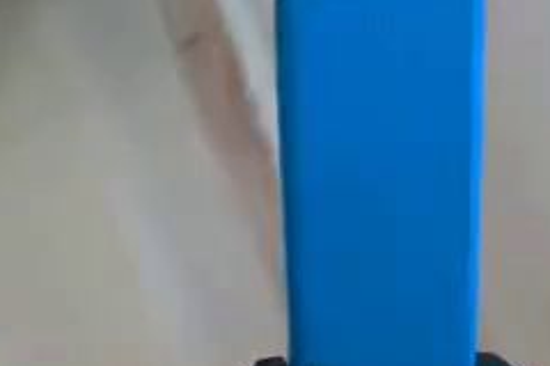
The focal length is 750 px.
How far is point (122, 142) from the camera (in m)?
0.20
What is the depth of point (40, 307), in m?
0.20
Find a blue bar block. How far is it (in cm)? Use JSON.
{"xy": [381, 44], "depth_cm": 8.6}
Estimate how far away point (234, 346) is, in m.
0.20
